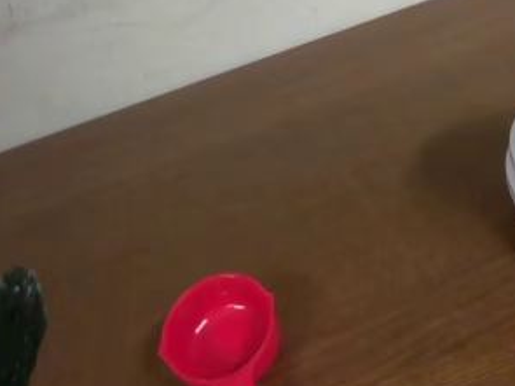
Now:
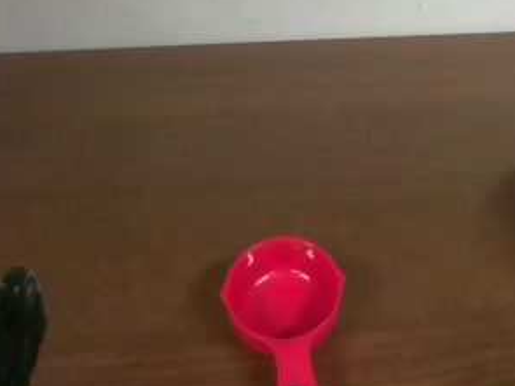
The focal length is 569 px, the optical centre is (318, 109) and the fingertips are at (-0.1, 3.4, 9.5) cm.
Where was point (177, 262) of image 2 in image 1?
[125, 333]
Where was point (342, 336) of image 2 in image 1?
[290, 353]
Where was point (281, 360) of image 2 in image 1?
out of view
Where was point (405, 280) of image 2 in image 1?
[340, 279]
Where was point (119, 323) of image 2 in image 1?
out of view
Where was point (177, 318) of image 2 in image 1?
out of view
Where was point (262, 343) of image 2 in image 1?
out of view
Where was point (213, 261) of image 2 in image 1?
[155, 320]
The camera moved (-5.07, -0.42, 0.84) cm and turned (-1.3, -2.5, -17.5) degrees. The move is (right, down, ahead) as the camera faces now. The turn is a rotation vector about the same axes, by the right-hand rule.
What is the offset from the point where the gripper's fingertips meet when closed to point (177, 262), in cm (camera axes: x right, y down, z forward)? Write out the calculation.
In image 1: (125, 333)
Lens distortion: small
Corrected for the turn = (125, 333) rotated by (1.3, 2.5, 17.5) degrees = (98, 252)
Disparity in x = 98 − 177 = -79 px
Pixels from centre = 98 − 318 = -220 px
Depth = (focal length × move right − pixels from centre × move ahead) / disparity = (569 × (-5.07) − (-220) × 0.84) / (-79) = (-2884.83 − (-184.8)) / (-79) = -2700.03 / (-79) = 34.2 cm
Right of the camera = (x − centre x) × depth / focal length = (177 − 318) × 34.2 / 569 = -8.5 cm
Down from the camera = (y − centre y) × depth / focal length = (262 − 109) × 34.2 / 569 = 9.2 cm
From the fingertips = (right, down, depth) − fingertips = (-8.5, 9.2, 34.2) − (-0.1, 3.4, 9.5) = (-8.4, 5.8, 24.7) cm
If I closed now, would that point be between the fingertips? no
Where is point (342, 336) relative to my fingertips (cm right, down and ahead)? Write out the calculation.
In image 1: (290, 353)
Lens distortion: small
Corrected for the turn = (290, 353) rotated by (1.3, 2.5, 17.5) degrees = (245, 321)
Disparity in x = 245 − 342 = -97 px
Pixels from centre = 245 − 318 = -73 px
Depth = (focal length × move right − pixels from centre × move ahead) / disparity = (569 × (-5.07) − (-73) × 0.84) / (-97) = (-2884.83 − (-61.32)) / (-97) = -2823.51 / (-97) = 29.1 cm
Right of the camera = (x − centre x) × depth / focal length = (342 − 318) × 29.1 / 569 = 1.2 cm
Down from the camera = (y − centre y) × depth / focal length = (336 − 109) × 29.1 / 569 = 11.6 cm
From the fingertips = (right, down, depth) − fingertips = (1.2, 11.6, 29.1) − (-0.1, 3.4, 9.5) = (1.3, 8.2, 19.6) cm
If I closed now, would that point be between the fingertips? no
